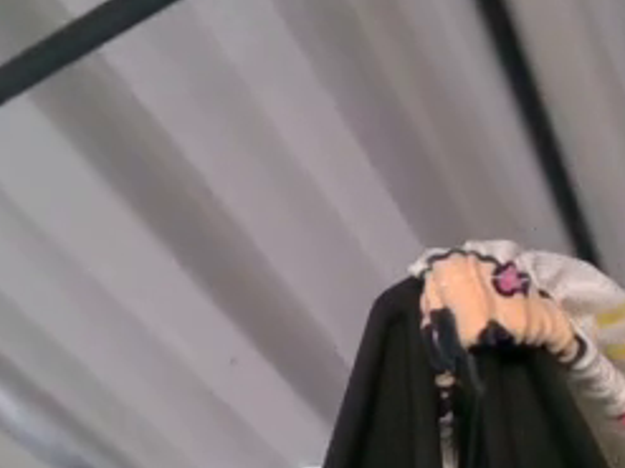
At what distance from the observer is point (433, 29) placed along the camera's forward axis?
1.10 metres

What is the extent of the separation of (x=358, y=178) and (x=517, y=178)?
0.802ft

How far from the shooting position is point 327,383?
4.848 ft

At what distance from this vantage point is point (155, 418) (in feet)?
4.96

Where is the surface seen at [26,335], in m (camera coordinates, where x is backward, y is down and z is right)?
(-1.375, 0.170, -0.472)

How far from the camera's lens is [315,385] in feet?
4.87

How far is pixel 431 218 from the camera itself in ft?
4.22

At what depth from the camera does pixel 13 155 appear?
1.15 m

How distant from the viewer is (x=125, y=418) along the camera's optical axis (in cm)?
151.6

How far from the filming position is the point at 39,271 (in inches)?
50.74

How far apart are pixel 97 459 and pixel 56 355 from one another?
317 mm

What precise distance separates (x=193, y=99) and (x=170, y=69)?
0.165ft

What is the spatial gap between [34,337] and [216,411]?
0.35 m

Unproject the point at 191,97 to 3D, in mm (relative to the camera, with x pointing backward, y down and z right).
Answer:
(-1130, -179, -160)

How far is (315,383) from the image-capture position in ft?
4.85

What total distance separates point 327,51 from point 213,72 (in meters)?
0.15

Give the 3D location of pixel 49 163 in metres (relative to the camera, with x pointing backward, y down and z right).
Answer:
(-1.165, -0.094, -0.360)

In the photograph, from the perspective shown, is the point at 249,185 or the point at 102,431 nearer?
the point at 249,185

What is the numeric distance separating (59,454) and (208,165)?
0.75 metres
